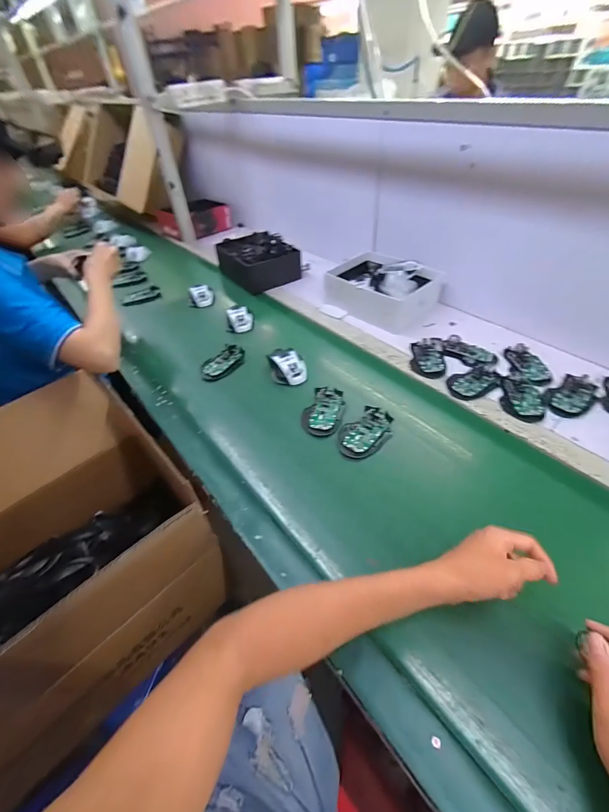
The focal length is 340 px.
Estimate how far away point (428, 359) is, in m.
0.73
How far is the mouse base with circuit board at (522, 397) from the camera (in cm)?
63.1
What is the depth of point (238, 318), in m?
0.86
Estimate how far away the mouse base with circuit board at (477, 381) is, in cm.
67.7
